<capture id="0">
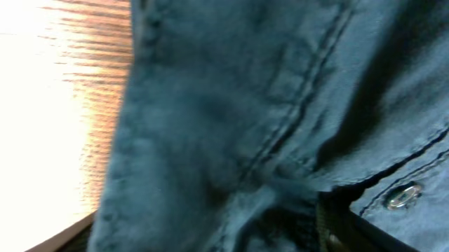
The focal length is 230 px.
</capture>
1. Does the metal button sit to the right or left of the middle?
right
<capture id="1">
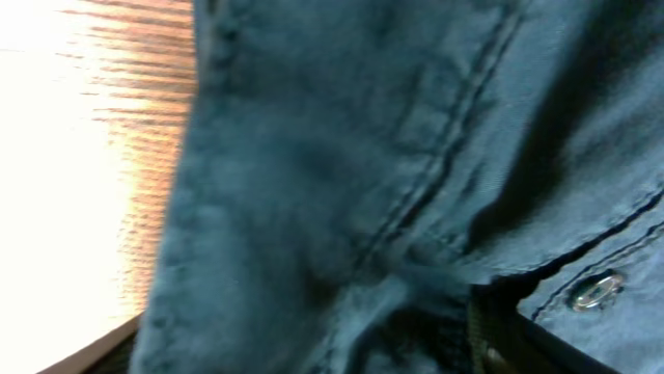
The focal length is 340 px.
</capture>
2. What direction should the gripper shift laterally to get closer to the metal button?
right
